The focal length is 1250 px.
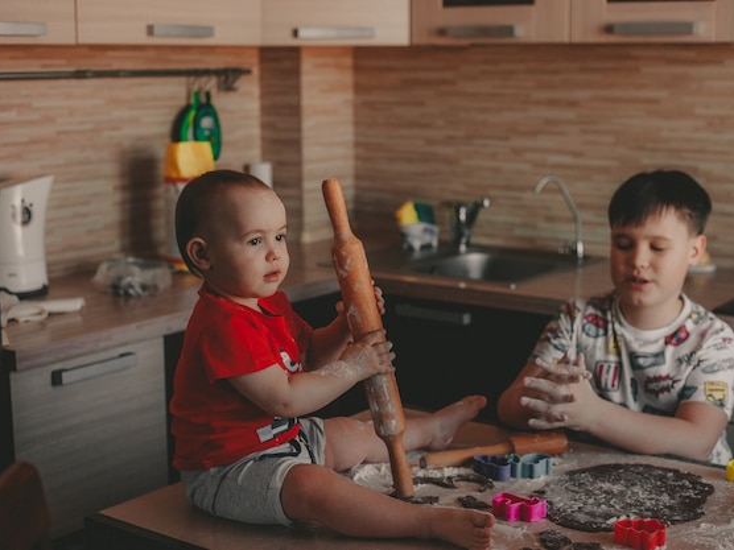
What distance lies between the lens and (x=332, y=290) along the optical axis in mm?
3272

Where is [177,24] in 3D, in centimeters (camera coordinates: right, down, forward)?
(-47, -62, 309)

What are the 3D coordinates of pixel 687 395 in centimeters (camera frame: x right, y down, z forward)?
(57, 21, 221)

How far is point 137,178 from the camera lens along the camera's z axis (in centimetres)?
354

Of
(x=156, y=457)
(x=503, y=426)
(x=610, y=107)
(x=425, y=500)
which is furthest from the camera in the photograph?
(x=610, y=107)

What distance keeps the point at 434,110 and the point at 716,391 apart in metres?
1.82

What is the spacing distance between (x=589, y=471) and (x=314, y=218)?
2026 millimetres

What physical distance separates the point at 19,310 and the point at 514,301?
1159mm

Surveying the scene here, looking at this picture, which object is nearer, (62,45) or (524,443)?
(524,443)

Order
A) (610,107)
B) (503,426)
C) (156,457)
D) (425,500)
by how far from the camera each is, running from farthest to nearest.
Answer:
(610,107) → (156,457) → (503,426) → (425,500)

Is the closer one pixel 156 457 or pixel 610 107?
pixel 156 457

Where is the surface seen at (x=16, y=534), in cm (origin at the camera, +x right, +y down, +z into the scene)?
(-40, 30, 142)

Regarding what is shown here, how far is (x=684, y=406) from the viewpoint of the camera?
7.12 feet

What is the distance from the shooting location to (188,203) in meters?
1.88

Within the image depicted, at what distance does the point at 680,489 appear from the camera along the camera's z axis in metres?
1.84

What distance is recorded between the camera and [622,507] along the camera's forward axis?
1.77 m

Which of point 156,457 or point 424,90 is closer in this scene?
point 156,457

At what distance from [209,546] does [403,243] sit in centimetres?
210

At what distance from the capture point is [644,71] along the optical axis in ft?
11.1

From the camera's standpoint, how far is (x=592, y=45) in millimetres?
3462

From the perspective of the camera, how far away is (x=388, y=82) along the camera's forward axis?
3885 mm

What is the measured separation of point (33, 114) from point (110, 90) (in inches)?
10.5

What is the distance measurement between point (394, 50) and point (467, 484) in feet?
7.29
